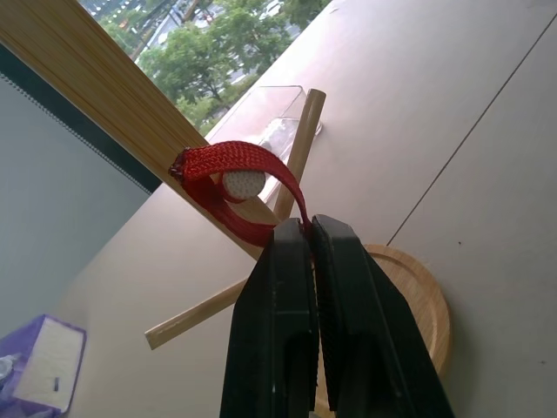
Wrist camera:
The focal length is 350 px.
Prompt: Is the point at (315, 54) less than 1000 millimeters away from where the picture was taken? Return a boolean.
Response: True

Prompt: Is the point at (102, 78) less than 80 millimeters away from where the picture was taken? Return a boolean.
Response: False

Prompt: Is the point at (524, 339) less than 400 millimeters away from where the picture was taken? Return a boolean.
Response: True

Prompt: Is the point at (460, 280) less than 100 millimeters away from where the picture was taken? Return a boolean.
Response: False

